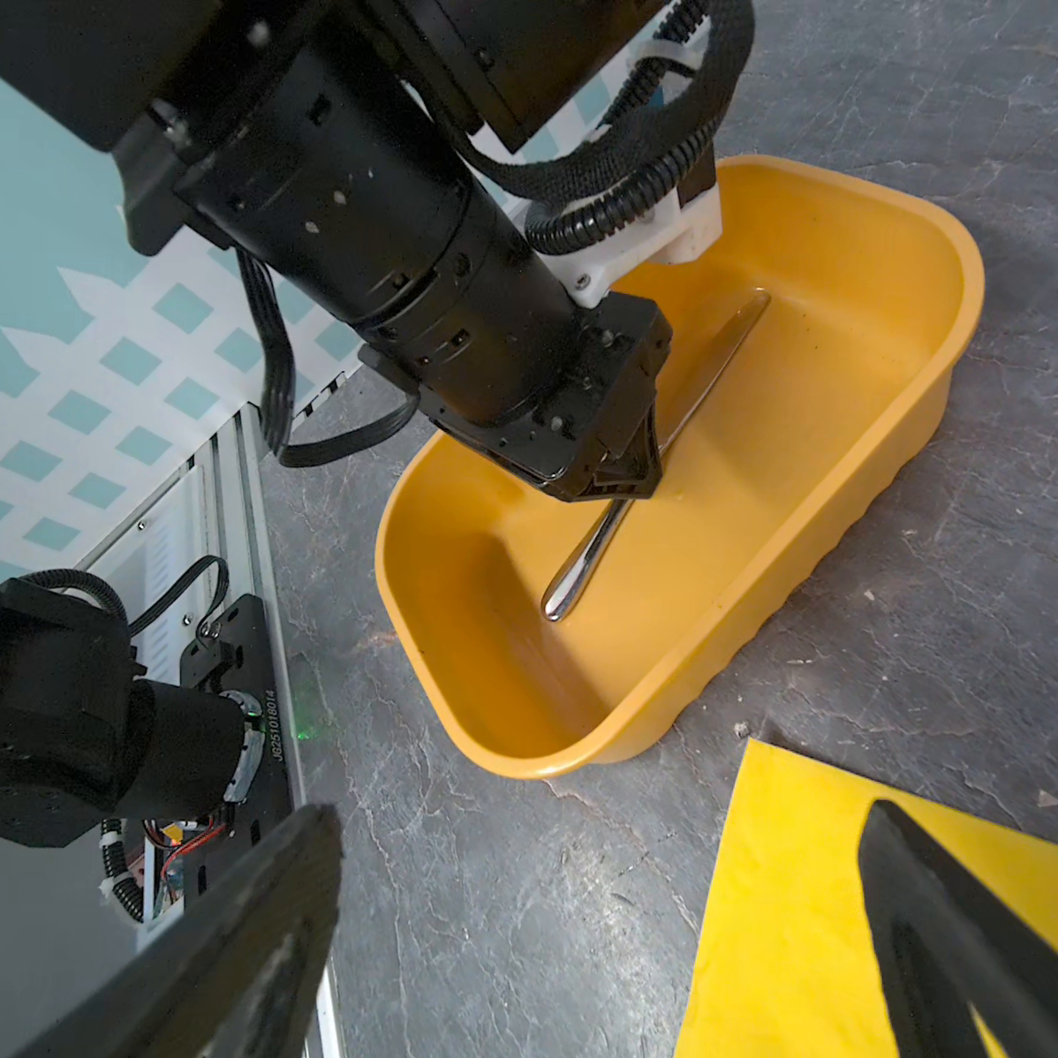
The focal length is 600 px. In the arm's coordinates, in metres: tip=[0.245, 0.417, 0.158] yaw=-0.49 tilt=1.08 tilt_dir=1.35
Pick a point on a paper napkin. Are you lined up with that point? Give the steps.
Paper napkin: pixel (791, 917)
Going straight down, the gripper lands at: (776, 871)
Offset right in the picture ≈ 0.002 m
Offset up in the picture ≈ -0.012 m
Picture right, in the arm's axes = (cos(yaw), sin(yaw)) = (cos(-0.49), sin(-0.49)) = (0.882, -0.471)
Picture up, in the arm's axes = (-sin(yaw), cos(yaw)) = (0.471, 0.882)
Move = offset right * picture right + offset up * picture up = 0.002 * (0.882, -0.471) + (-0.012) * (0.471, 0.882) = (-0.004, -0.012) m
New position = tip + move = (0.245, 0.417) + (-0.004, -0.012) = (0.241, 0.405) m
Length of the move = sqrt((-0.004)^2 + (-0.012)^2) = 0.013 m
Lined up (within 0.02 m)? 0.013 < 0.02, so yes
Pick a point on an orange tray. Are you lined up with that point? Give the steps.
Orange tray: pixel (910, 394)
Going straight down, the gripper lands at: (776, 871)
Offset right in the picture ≈ 0.073 m
Offset up in the picture ≈ 0.117 m
Picture right, in the arm's axes = (cos(yaw), sin(yaw)) = (cos(-0.49), sin(-0.49)) = (0.882, -0.471)
Picture up, in the arm's axes = (-sin(yaw), cos(yaw)) = (0.471, 0.882)
Move = offset right * picture right + offset up * picture up = 0.073 * (0.882, -0.471) + 0.117 * (0.471, 0.882) = (0.119, 0.069) m
New position = tip + move = (0.245, 0.417) + (0.119, 0.069) = (0.364, 0.486) m
Length of the move = sqrt(0.119^2 + 0.069^2) = 0.138 m
Lined up (within 0.02 m)? 0.138 >= 0.02, so no
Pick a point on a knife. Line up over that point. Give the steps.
Knife: pixel (710, 367)
Going straight down, the gripper lands at: (776, 871)
Offset right in the picture ≈ 0.002 m
Offset up in the picture ≈ 0.209 m
Picture right, in the arm's axes = (cos(yaw), sin(yaw)) = (cos(-0.49), sin(-0.49)) = (0.882, -0.471)
Picture up, in the arm's axes = (-sin(yaw), cos(yaw)) = (0.471, 0.882)
Move = offset right * picture right + offset up * picture up = 0.002 * (0.882, -0.471) + 0.209 * (0.471, 0.882) = (0.100, 0.183) m
New position = tip + move = (0.245, 0.417) + (0.100, 0.183) = (0.345, 0.600) m
Length of the move = sqrt(0.100^2 + 0.183^2) = 0.209 m
Already lined up (within 0.02 m)? 0.209 >= 0.02, so no
